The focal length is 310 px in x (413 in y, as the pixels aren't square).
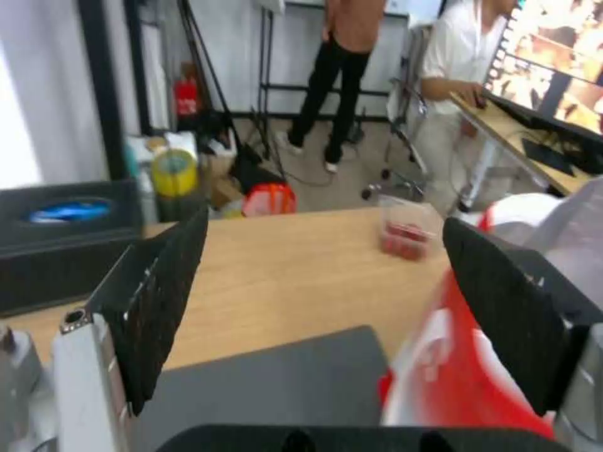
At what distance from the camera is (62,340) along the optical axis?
0.223 ft

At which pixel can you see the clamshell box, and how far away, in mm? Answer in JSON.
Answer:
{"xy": [406, 236], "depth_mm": 667}

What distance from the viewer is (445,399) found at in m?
0.262

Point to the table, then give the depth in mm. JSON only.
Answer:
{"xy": [282, 264], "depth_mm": 609}

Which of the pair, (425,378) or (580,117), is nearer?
(425,378)

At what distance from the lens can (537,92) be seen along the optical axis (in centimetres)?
118.5

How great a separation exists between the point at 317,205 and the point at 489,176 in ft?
3.520

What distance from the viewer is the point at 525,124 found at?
4.580 feet

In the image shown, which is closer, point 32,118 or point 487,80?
point 32,118

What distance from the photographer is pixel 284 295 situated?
560mm

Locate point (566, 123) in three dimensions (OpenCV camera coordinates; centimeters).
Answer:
(102.7, -29.8, 115.7)

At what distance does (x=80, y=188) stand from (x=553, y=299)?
0.636m

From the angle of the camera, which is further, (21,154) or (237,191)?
(237,191)

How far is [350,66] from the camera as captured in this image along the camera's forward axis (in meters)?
2.182

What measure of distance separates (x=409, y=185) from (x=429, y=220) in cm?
188.0

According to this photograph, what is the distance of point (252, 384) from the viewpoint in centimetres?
44.4

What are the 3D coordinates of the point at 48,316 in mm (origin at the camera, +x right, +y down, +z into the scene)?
(-379, 102, 465)

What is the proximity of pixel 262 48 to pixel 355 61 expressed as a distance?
70.3 cm

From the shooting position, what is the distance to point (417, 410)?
1.011 feet
